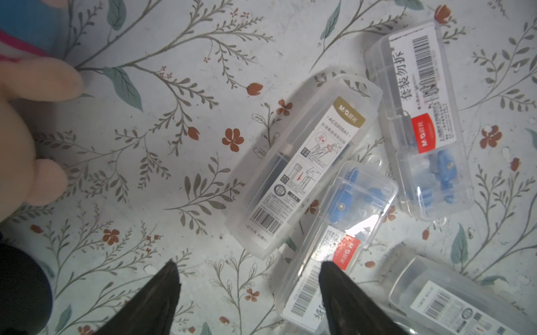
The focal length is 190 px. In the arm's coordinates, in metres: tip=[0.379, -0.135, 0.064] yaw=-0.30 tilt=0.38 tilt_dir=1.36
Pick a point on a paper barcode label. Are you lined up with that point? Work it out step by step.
Paper barcode label: at (437, 304)
Going straight down, the gripper lands at: (258, 226)
Offset right in the image ≈ 0.133 m
Offset up in the image ≈ -0.050 m
Image right, in the arm's axes = (cos(yaw), sin(yaw)) = (cos(-0.30), sin(-0.30)) = (0.955, -0.296)
Image up, in the arm's axes = (-sin(yaw), cos(yaw)) = (0.296, 0.955)
Move = offset right × image right + offset up × image up = 0.133 × (0.955, -0.296) + (-0.050) × (0.296, 0.955) = (0.112, -0.087) m
Target = tip + move = (0.379, -0.135) + (0.112, -0.087) = (0.491, -0.222) m
Distance to move = √(0.112² + (-0.087)²) = 0.142 m
Lined up (within 0.02 m)? 0.142 ≥ 0.02, so no
